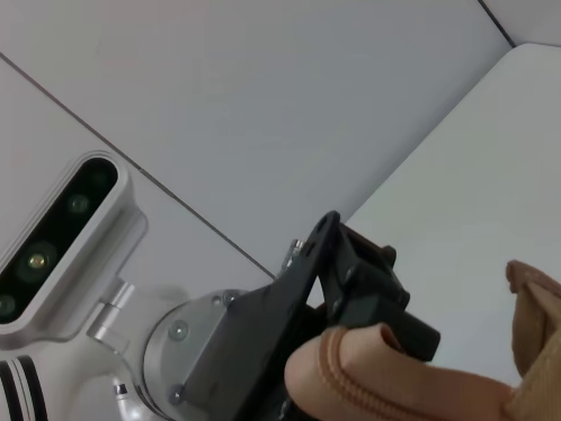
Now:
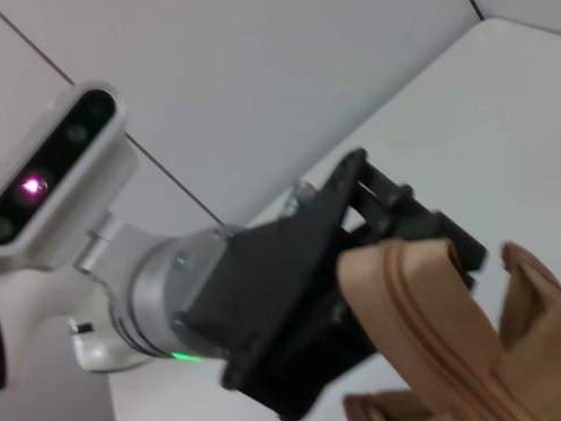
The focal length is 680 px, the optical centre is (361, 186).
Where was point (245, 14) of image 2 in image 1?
[273, 70]
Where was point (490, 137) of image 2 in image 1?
[529, 163]
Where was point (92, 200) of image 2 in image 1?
[100, 269]
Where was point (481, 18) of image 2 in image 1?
[513, 46]
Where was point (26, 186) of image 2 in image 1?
[29, 261]
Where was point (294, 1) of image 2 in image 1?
[320, 52]
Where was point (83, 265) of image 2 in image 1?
[96, 334]
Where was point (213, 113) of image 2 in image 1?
[252, 170]
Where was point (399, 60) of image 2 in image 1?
[432, 96]
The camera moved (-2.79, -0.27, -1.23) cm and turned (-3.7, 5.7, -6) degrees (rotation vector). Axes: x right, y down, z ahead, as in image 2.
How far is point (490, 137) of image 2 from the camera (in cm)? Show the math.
Same point in image 1: (529, 163)
Lens distortion: small
With the camera's turn undone = (529, 163) rotated by (3.7, -5.7, 6) degrees = (463, 134)
Shift in x = 463 - 490 = -27 px
Pixels from centre = 463 - 361 = 102 px
Depth = (focal length * move right - pixels from centre * move ahead) / shift = (680 * (-2.79) - 102 * (-1.23)) / (-27) = (-1897.2 - (-125.46)) / (-27) = -1771.74 / (-27) = 65.6 cm
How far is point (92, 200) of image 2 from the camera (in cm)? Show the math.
Same point in image 1: (100, 269)
Lens distortion: small
With the camera's turn undone = (100, 269) rotated by (3.7, -5.7, 6) degrees = (15, 195)
Shift in x = 15 - 92 = -77 px
Pixels from centre = 15 - 361 = -346 px
Depth = (focal length * move right - pixels from centre * move ahead) / shift = (680 * (-2.79) - (-346) * (-1.23)) / (-77) = (-1897.2 - 425.58) / (-77) = -2322.78 / (-77) = 30.2 cm
